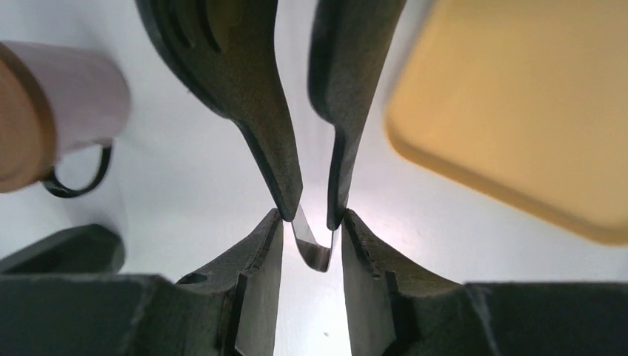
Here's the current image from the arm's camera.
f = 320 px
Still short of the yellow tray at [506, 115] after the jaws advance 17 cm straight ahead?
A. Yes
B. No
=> B
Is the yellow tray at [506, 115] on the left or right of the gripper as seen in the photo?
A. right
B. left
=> A
